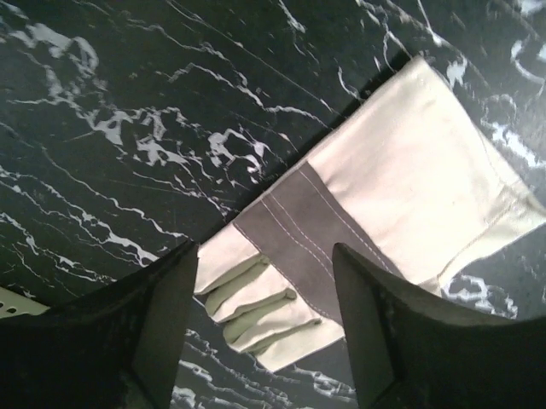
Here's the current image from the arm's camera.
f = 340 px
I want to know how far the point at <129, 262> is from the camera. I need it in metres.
0.307 meters.
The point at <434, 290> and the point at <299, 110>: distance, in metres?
0.156 meters.
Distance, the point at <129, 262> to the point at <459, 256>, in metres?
0.269 meters.
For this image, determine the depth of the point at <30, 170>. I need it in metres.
0.283 meters.
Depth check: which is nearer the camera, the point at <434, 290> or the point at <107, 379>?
The point at <107, 379>.
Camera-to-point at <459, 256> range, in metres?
0.220 meters.
